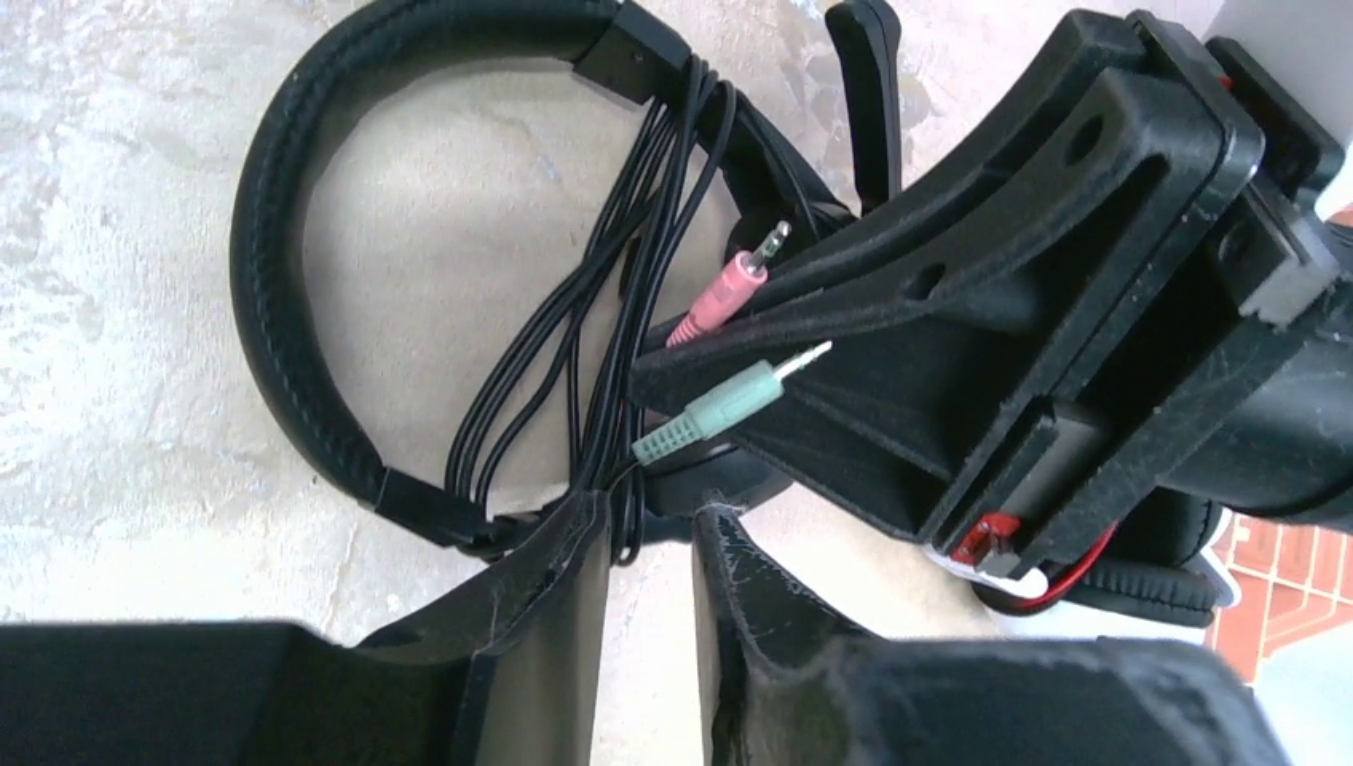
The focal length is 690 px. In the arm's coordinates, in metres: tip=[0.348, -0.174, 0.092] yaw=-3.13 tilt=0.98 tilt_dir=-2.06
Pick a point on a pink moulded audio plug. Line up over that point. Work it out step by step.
Pink moulded audio plug: at (739, 280)
Spot straight below the gripper: (509, 467)
Error right in the picture: about 0.019 m
Error up in the picture: about 0.049 m
Picture right, in the arm's axes = (cos(yaw), sin(yaw)) = (cos(-3.13), sin(-3.13)) = (-1.000, -0.012)
Picture up, in the arm's axes = (-sin(yaw), cos(yaw)) = (0.012, -1.000)
Move = error right * picture right + error up * picture up = 0.019 * (-1.000, -0.012) + 0.049 * (0.012, -1.000) = (-0.018, -0.049) m
Target = tip + move = (0.348, -0.174) + (-0.018, -0.049) = (0.330, -0.223) m
Length of the move = sqrt((-0.018)^2 + (-0.049)^2) = 0.052 m
Lined up already (within 0.02 m)? 0.052 >= 0.02, so no
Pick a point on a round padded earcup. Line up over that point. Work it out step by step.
Round padded earcup: at (1147, 591)
Spot straight below the gripper: (509, 467)
Error right in the picture: about 0.257 m
Error up in the picture: about -0.065 m
Picture right, in the arm's axes = (cos(yaw), sin(yaw)) = (cos(-3.13), sin(-3.13)) = (-1.000, -0.012)
Picture up, in the arm's axes = (-sin(yaw), cos(yaw)) = (0.012, -1.000)
Move = error right * picture right + error up * picture up = 0.257 * (-1.000, -0.012) + (-0.065) * (0.012, -1.000) = (-0.258, 0.062) m
Target = tip + move = (0.348, -0.174) + (-0.258, 0.062) = (0.090, -0.112) m
Length of the move = sqrt((-0.258)^2 + 0.062^2) = 0.265 m
Lined up already (within 0.02 m)? 0.265 >= 0.02, so no
